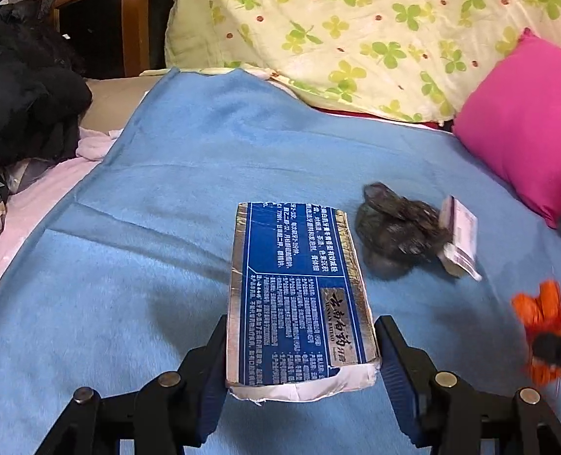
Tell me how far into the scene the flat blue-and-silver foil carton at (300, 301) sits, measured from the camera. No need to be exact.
The camera is 111 mm from the flat blue-and-silver foil carton at (300, 301).
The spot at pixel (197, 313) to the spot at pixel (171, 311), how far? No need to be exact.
~22 mm
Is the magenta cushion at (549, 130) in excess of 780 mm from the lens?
nope
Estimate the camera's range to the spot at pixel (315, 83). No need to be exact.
It's 696 mm away.
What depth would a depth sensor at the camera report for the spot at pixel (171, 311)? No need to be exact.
That's 222 mm.
